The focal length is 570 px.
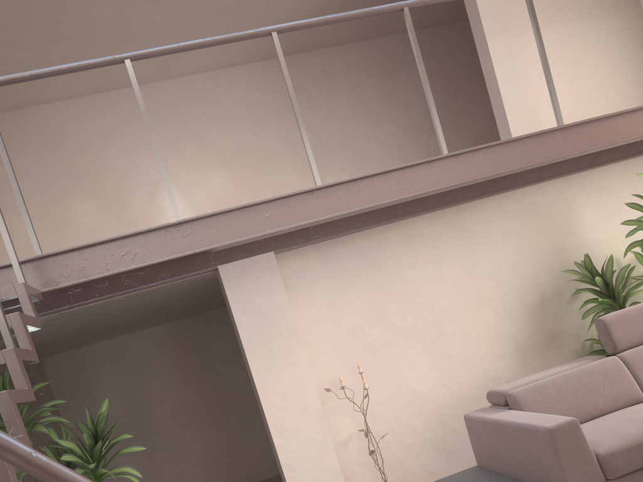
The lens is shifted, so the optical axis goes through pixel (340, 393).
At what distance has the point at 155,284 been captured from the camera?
155 inches

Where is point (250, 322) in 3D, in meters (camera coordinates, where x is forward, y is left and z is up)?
(3.94, 0.63, 0.49)

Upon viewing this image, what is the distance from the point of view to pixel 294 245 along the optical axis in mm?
4154

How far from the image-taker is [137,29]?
4.75 meters

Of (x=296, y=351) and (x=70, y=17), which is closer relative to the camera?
(x=296, y=351)

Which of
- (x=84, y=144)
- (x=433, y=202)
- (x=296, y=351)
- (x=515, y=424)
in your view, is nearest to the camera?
(x=515, y=424)

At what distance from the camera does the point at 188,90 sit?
5.71m

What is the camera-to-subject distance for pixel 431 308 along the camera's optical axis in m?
4.41

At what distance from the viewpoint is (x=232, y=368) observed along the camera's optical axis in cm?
646

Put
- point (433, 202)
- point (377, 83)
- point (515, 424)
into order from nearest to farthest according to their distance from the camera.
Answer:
point (515, 424) < point (433, 202) < point (377, 83)

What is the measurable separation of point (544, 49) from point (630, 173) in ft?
4.97

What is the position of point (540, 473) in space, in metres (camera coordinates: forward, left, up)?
(3.02, -1.06, -0.43)

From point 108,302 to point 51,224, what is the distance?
2133mm

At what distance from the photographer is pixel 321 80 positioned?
5.99 m

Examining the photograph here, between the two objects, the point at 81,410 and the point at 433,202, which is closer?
the point at 433,202

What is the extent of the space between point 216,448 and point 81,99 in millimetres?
3758

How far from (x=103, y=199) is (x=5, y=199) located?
867 millimetres

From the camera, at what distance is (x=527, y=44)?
462 centimetres

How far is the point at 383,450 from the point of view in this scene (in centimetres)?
436

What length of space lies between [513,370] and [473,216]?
4.12ft

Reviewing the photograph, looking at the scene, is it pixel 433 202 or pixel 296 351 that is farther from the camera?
pixel 433 202

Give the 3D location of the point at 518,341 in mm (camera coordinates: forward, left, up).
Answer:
(4576, -1428, 418)

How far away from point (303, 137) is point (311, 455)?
6.85 ft
